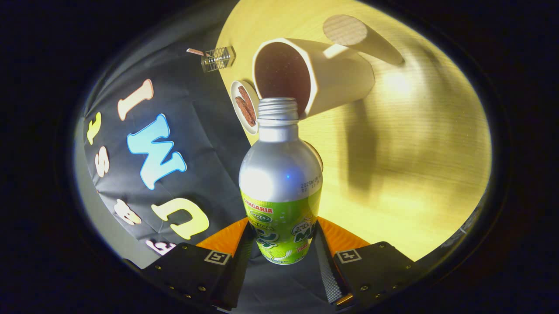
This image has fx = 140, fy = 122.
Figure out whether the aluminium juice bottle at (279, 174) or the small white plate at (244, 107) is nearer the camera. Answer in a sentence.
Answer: For the small white plate at (244, 107) versus the aluminium juice bottle at (279, 174), closer to the camera is the aluminium juice bottle.
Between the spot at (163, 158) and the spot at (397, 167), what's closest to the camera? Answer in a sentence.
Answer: Of the spot at (163, 158) and the spot at (397, 167), the one in front from the camera's view is the spot at (397, 167).
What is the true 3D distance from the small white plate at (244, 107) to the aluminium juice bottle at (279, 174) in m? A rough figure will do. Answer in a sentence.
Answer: The distance separating the small white plate at (244, 107) and the aluminium juice bottle at (279, 174) is roughly 0.42m.
